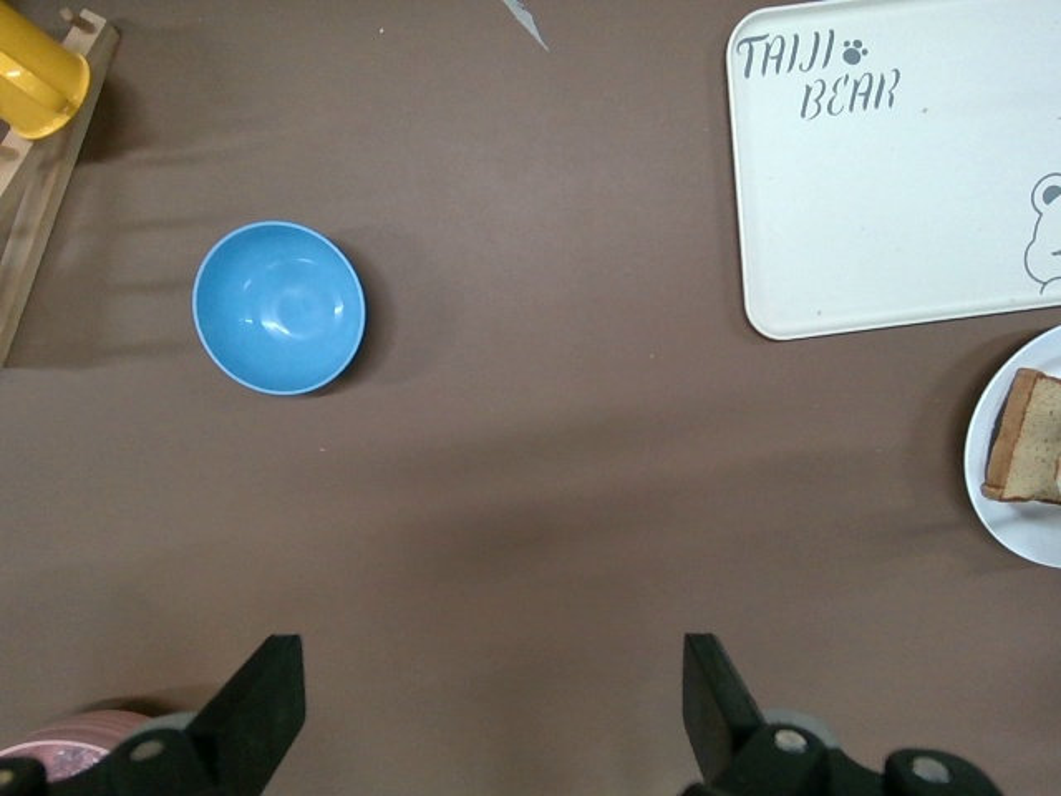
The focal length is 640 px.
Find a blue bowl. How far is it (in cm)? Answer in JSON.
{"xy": [279, 309], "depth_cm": 53.6}
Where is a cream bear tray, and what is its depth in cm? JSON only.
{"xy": [896, 184], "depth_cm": 53.5}
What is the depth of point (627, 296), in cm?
55.0
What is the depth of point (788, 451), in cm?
57.2
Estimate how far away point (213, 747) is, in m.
0.112
